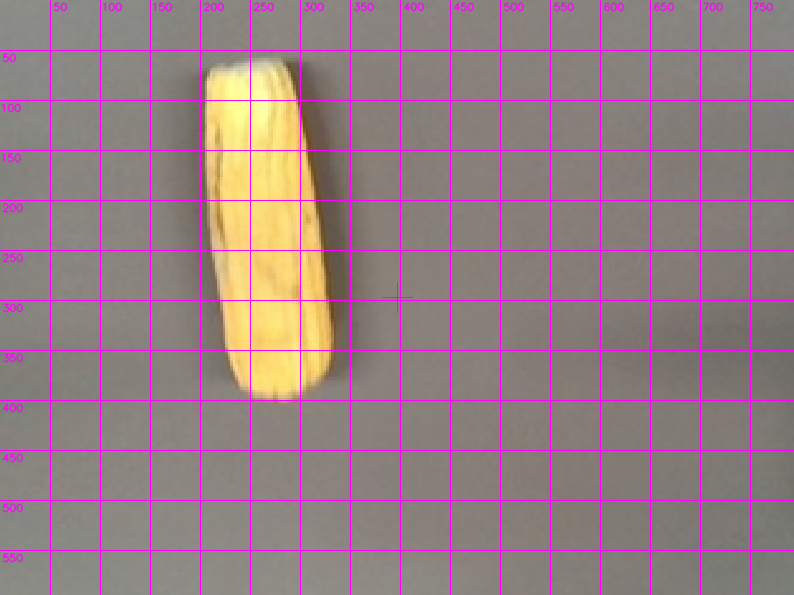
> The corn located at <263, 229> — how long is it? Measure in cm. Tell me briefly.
The maximum extent of the corn located at <263, 229> is roughly 15.4 cm.
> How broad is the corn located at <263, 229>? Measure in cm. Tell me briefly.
The span of the corn located at <263, 229> from edge to edge is 4.9 cm.
